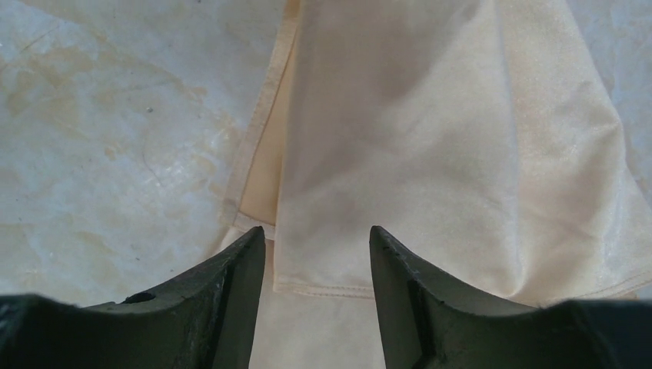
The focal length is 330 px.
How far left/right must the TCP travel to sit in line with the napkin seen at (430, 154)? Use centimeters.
6.0 centimeters to the right or so.
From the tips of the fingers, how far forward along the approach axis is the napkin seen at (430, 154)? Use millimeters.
The napkin seen at (430, 154) is 47 millimeters ahead.
